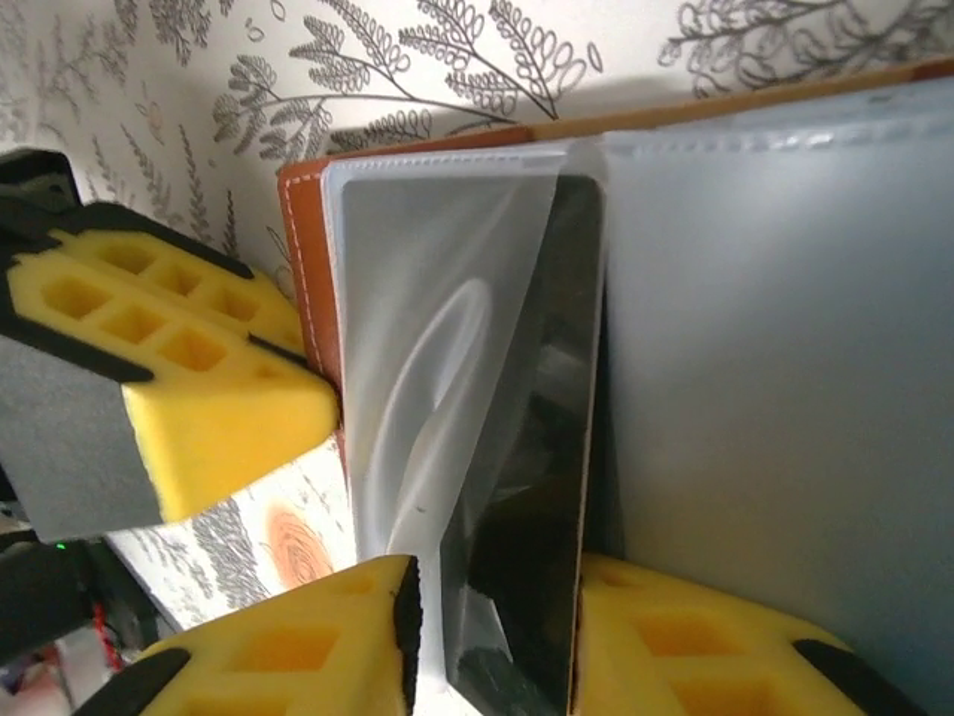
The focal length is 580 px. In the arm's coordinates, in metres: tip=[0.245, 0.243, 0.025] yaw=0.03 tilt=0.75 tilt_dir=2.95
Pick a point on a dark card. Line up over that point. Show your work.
Dark card: at (537, 448)
Spot straight below the gripper: (488, 579)
Offset right in the picture ≈ 0.008 m
Offset up in the picture ≈ 0.025 m
Picture right, in the arm's axes = (cos(yaw), sin(yaw)) = (cos(0.03), sin(0.03)) = (1.000, 0.030)
Picture up, in the arm's axes = (-sin(yaw), cos(yaw)) = (-0.030, 1.000)
Move = offset right × picture right + offset up × picture up = 0.008 × (1.000, 0.030) + 0.025 × (-0.030, 1.000) = (0.007, 0.025) m
New position = tip + move = (0.245, 0.243) + (0.007, 0.025) = (0.252, 0.268) m
Distance to move = √(0.007² + 0.025²) = 0.026 m
Lined up to begin with (within 0.02 m)? 0.026 ≥ 0.02, so no
